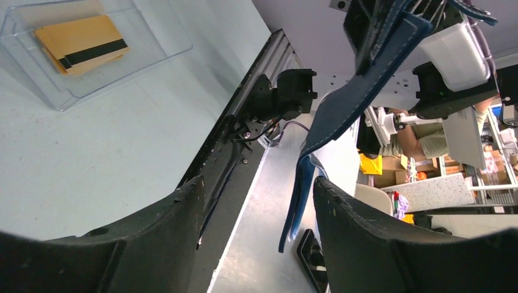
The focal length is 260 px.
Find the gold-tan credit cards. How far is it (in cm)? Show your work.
Location: (82, 44)
Endpoints: (48, 56), (116, 27)
Size in pixels = √((116 − 48)² + (56 − 27)²) = 74 px
Actual size ≈ 9.6 cm
Depth = focal length × actual size ÷ size in pixels = 260 × 9.6 ÷ 74 = 33.7 cm
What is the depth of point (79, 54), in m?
0.323
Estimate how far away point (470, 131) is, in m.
0.877
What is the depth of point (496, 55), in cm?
64.7
